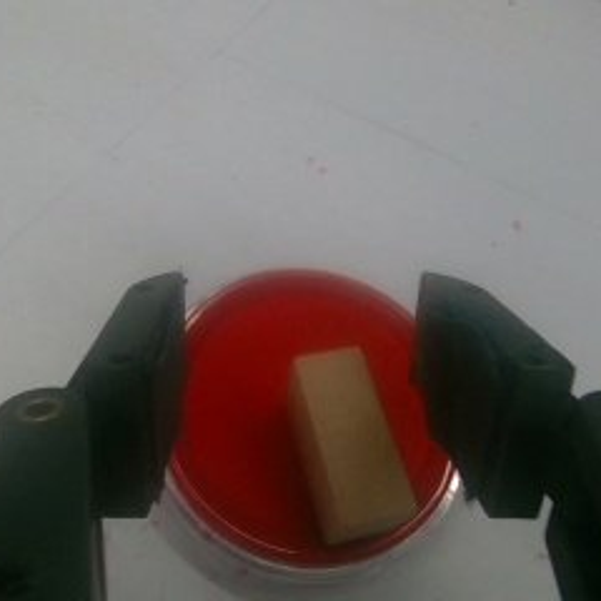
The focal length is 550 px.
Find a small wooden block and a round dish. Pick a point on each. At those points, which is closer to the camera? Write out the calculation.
Small wooden block: pixel (349, 444), depth ≈ 10.4 cm
Round dish: pixel (254, 386), depth ≈ 13.5 cm
Depths: 10.4 < 13.5
Closer to the camera: small wooden block
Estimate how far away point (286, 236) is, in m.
0.178
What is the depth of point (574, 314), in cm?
17.2
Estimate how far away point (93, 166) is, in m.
0.187
